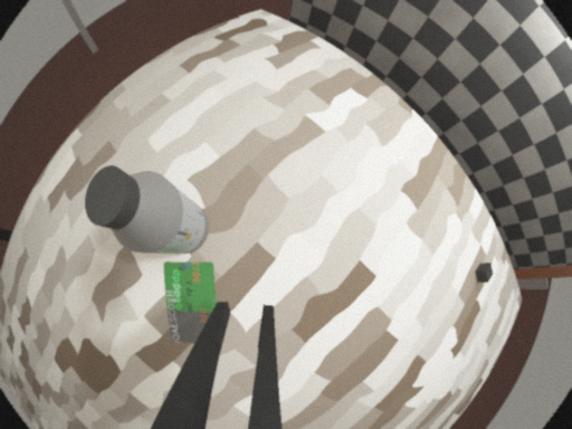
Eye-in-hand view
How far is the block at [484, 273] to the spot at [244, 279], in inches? 13.6 inches.
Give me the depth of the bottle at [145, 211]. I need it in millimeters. 91 millimeters.
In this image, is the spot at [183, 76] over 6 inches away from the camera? Yes.
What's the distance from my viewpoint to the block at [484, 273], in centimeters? 20.6 centimeters.
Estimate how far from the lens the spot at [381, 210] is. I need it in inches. 8.6 inches.
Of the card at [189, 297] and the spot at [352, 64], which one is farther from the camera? The spot at [352, 64].
